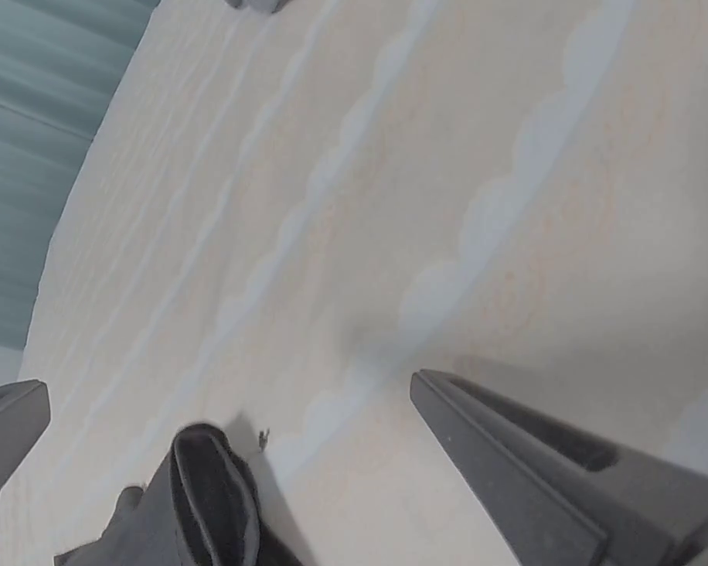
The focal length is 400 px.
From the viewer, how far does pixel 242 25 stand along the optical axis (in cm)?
28.6

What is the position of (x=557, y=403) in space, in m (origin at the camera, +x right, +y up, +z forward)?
(0.049, -0.029, 0.097)

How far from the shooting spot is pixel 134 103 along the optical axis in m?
0.604

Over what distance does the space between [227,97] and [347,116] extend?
150 millimetres

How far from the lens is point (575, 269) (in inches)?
3.92

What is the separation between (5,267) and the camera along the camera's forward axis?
5.064 feet

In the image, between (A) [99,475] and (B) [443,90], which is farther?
(A) [99,475]

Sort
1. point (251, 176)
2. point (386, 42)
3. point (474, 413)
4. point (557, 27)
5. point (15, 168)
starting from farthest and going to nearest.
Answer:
point (15, 168)
point (251, 176)
point (386, 42)
point (557, 27)
point (474, 413)

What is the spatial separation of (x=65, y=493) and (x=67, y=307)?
0.339 metres

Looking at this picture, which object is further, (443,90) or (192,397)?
(192,397)

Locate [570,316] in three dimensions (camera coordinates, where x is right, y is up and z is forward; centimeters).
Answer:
(5.2, -1.0, 9.9)

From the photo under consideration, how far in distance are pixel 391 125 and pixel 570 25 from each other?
0.071m

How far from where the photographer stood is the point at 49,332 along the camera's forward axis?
63.8 cm

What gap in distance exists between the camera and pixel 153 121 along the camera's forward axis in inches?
17.21

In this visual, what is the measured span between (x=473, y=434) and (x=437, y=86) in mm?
111

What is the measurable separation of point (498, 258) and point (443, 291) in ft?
0.062

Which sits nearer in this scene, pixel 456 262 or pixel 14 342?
pixel 456 262

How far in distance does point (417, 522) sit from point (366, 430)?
0.105 feet

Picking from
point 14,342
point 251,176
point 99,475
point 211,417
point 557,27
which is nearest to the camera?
point 557,27

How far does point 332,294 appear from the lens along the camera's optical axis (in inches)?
6.11

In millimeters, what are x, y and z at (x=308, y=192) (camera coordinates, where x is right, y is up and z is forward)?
(-20, 40, 178)

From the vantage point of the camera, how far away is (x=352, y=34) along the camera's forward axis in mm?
176

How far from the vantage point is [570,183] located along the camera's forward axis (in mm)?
103
